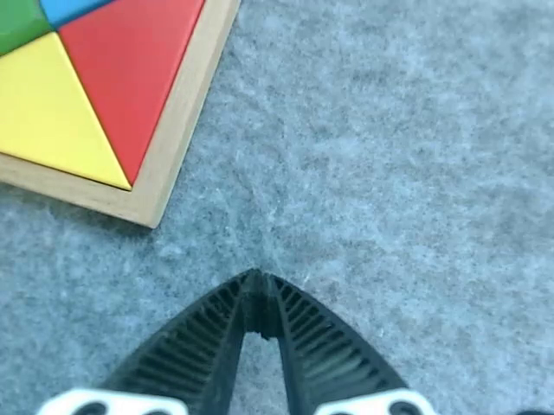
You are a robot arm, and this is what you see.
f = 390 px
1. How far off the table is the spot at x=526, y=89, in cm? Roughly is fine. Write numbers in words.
Zero centimetres.
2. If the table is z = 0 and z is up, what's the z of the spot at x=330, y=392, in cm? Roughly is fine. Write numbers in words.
Five centimetres.
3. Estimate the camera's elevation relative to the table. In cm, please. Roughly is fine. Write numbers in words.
Fourteen centimetres.
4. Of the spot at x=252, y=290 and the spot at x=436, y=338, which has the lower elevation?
The spot at x=436, y=338.
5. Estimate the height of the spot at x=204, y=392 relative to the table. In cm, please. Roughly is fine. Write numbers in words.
Five centimetres.
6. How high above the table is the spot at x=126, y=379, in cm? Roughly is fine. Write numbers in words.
Five centimetres.
